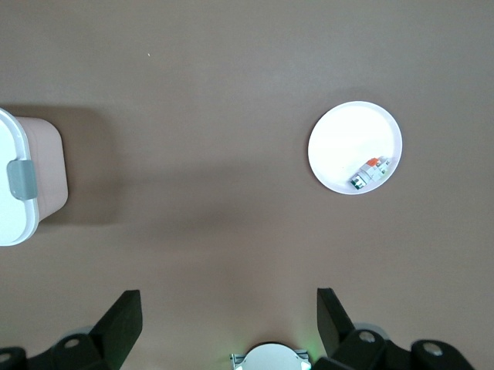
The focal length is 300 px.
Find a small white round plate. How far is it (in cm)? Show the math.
Location: (357, 131)
Edges: (321, 182), (389, 113)
Size in pixels = √((389 - 321)² + (182 - 113)²) = 97 px
Actual size ≈ 18.6 cm
Distance = focal length × actual size / size in pixels = 300 × 18.6 / 97 = 57.5 cm
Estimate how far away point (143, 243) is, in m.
0.665
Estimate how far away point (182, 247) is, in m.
0.665
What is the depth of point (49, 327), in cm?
72.4
